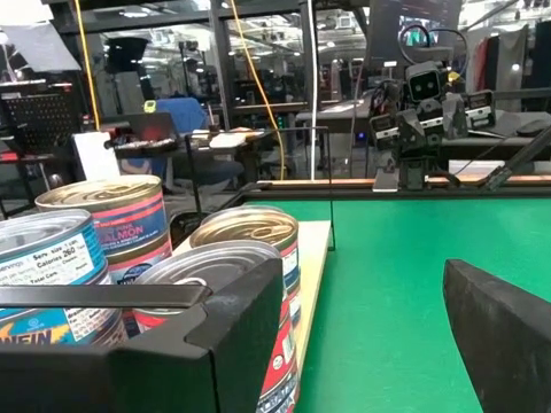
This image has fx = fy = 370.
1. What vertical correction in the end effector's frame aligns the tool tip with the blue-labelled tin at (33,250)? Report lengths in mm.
28 down
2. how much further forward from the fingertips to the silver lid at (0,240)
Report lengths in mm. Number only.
77
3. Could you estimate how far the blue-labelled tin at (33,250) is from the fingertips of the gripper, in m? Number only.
0.178
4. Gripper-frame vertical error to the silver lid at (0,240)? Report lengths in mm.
25 down
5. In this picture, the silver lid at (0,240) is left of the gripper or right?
left
